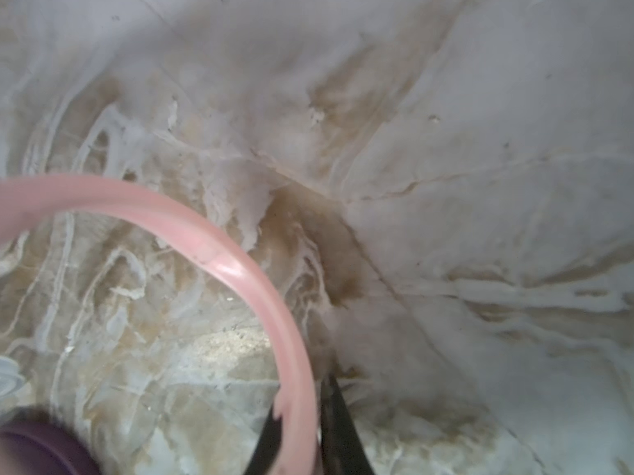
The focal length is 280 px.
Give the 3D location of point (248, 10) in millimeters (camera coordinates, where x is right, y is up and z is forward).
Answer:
(-23, 70, 89)

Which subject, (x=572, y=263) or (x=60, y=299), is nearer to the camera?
(x=572, y=263)

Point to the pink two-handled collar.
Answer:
(219,252)

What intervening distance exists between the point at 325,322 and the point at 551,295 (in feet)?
0.243

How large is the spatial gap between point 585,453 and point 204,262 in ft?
0.479

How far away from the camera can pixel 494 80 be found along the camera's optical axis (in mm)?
84

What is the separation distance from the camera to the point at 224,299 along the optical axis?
104 millimetres

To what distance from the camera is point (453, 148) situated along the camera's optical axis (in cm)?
8.8

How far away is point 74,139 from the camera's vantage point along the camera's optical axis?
102mm

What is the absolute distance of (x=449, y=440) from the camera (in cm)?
10.2

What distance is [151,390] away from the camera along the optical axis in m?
0.114

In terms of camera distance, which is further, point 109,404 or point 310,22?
point 109,404

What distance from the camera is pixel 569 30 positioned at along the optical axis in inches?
3.14

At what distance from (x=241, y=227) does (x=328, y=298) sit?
4.0 centimetres

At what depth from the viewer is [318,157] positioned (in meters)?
0.093

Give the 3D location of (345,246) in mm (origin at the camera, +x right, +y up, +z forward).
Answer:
(10, -3, 96)

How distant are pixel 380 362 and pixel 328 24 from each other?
0.354ft
